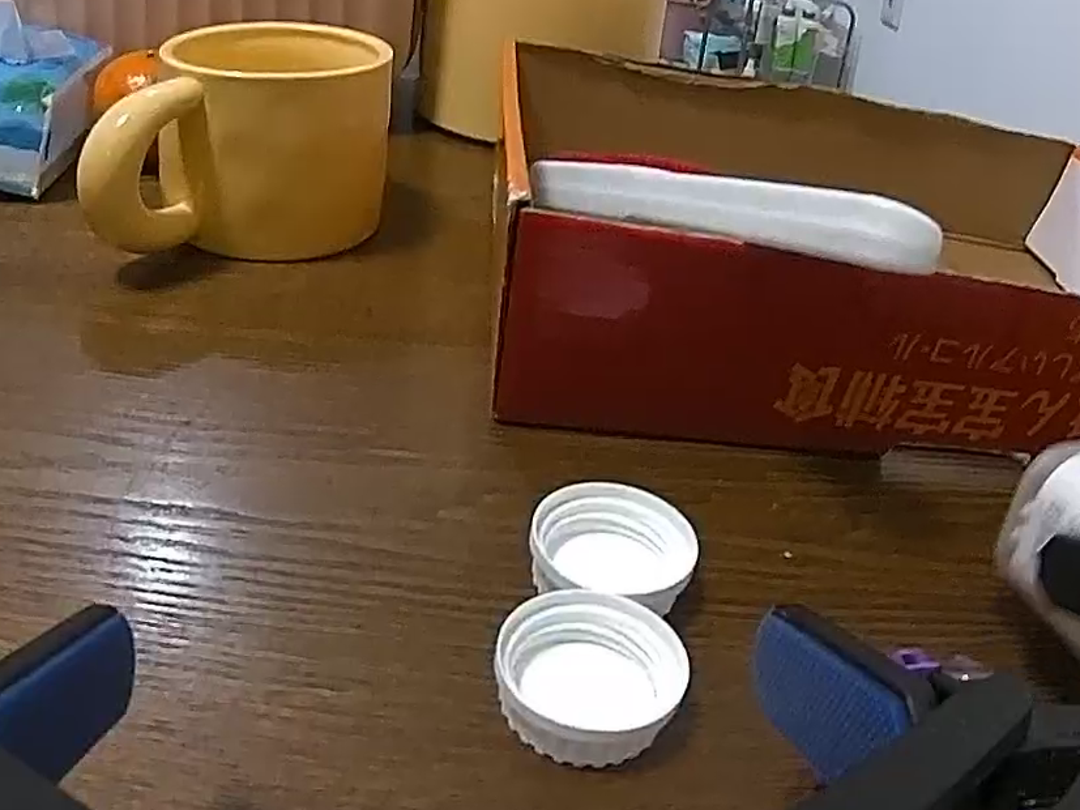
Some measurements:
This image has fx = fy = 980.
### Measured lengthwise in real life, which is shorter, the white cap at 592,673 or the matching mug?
the white cap

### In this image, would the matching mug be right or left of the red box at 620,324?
left

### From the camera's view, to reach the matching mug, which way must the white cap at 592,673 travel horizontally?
left

